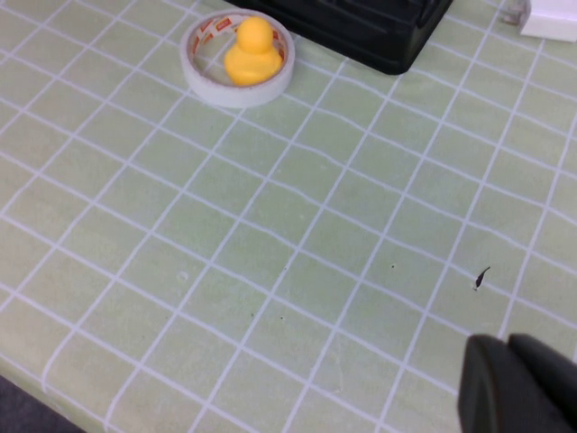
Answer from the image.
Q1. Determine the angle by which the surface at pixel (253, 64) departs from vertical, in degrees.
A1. 63

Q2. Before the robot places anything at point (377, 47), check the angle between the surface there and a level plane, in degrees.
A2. 79

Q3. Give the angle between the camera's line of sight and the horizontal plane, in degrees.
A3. 60

